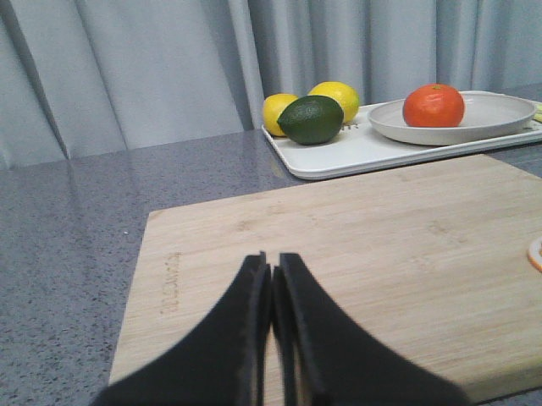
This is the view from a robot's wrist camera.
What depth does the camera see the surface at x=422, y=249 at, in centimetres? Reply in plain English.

The estimated depth of the surface at x=422, y=249 from the camera is 26.7 centimetres.

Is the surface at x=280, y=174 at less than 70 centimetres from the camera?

yep

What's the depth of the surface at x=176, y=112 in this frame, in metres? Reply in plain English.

From the viewpoint of this photo, the surface at x=176, y=112 is 0.661 metres away.

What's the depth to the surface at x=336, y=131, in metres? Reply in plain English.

The z-distance from the camera to the surface at x=336, y=131 is 0.548 metres.

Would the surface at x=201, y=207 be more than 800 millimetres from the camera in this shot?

nope

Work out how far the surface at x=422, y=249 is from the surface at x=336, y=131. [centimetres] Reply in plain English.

Straight-line distance, the surface at x=422, y=249 to the surface at x=336, y=131: 30.2 centimetres.

